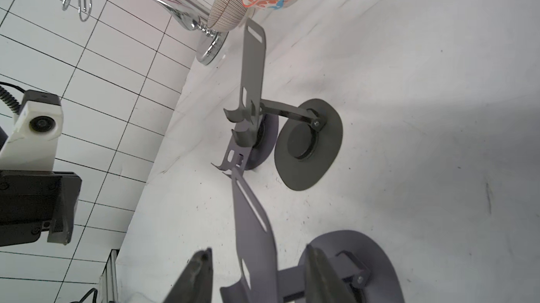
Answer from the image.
Q: Looking at the image, is the edge-on phone stand at (309, 140) situated on the gripper's left or right?
(A) left
(B) right
A: (B)
Q: What's the forward offset of the edge-on phone stand at (309, 140) from the fingertips along the tool axis?
(A) 14 centimetres
(B) 27 centimetres
A: (A)
